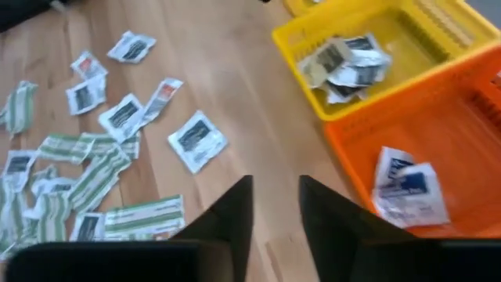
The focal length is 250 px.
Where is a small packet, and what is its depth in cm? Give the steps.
Location: (88, 66)
Endpoints: (80, 77), (97, 60)
Apparent size = √((97 − 80)² + (77 − 60)²) = 24 px
Real size ≈ 3.5 cm
Distance from the camera = focal length × real size / apparent size = 250 × 3.5 / 24 = 36.5 cm
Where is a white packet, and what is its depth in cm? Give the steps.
Location: (197, 141)
Endpoints: (180, 157), (214, 126)
Apparent size = √((214 − 180)² + (157 − 126)²) = 46 px
Real size ≈ 5.1 cm
Distance from the camera = focal length × real size / apparent size = 250 × 5.1 / 46 = 27.7 cm
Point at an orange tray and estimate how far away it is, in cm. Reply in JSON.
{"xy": [435, 121], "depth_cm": 23.5}
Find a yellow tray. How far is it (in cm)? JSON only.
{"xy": [432, 32], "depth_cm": 24.4}
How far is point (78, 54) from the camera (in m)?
0.382
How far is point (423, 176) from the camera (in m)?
0.208
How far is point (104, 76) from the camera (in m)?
0.353
